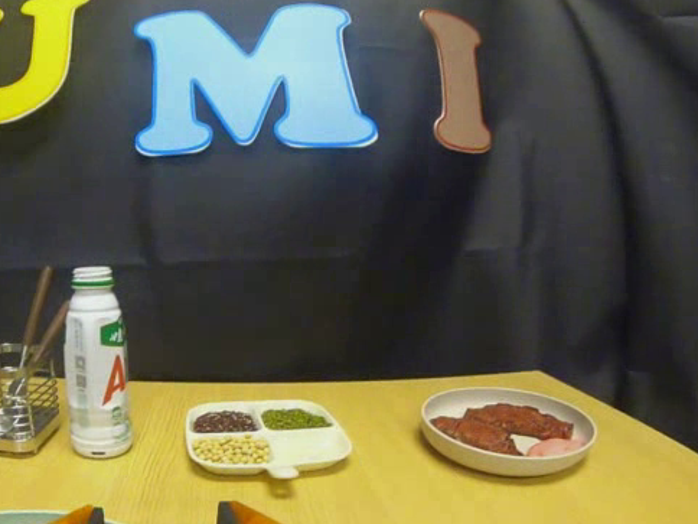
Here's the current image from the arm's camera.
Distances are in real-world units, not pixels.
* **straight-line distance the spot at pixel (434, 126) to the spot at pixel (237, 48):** 34 cm
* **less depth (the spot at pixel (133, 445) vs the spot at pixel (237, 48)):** the spot at pixel (133, 445)
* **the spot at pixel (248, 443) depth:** 42 cm
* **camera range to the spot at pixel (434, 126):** 75 cm
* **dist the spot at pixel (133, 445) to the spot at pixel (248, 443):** 12 cm
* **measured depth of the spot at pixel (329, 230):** 70 cm
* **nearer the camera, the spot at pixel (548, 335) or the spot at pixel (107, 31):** the spot at pixel (107, 31)
